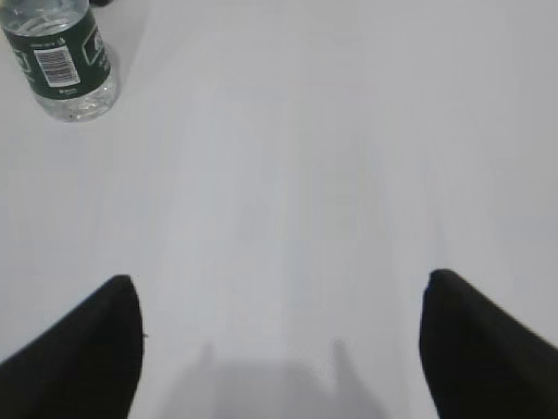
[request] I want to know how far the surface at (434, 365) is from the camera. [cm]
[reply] 11.2 cm
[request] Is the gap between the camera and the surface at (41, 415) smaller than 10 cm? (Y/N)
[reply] Y
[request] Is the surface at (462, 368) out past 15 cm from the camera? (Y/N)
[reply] N
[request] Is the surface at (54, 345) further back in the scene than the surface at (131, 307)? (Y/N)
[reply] N
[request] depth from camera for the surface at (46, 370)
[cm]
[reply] 8.1 cm
